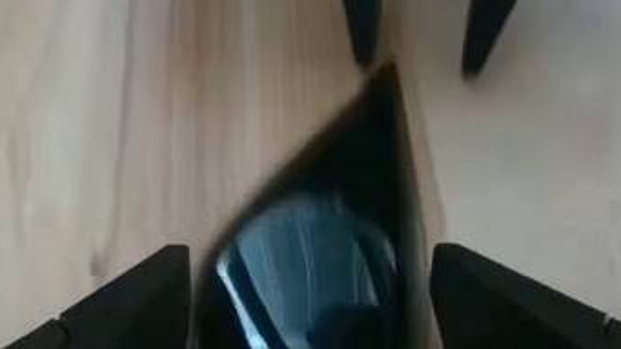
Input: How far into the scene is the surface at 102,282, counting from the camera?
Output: 13.0 cm
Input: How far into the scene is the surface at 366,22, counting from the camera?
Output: 14.5 cm
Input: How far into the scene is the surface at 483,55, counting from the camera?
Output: 14.3 cm
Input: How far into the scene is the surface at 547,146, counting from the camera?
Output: 14.4 cm
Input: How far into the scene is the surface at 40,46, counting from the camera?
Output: 16.5 cm
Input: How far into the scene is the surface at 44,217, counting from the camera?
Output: 13.9 cm
